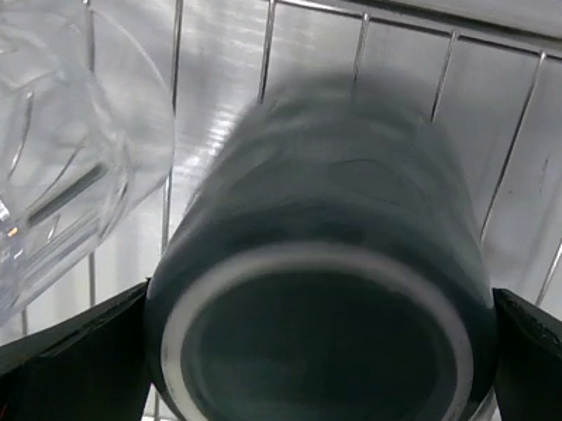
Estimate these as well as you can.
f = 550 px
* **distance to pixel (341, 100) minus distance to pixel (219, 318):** 8.9 cm.
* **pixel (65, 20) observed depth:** 21.4 cm.
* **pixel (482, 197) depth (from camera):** 22.1 cm.
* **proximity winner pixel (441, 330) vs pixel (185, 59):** Pixel (441, 330).
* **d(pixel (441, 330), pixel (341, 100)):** 11.7 cm.
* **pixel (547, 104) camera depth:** 20.2 cm.
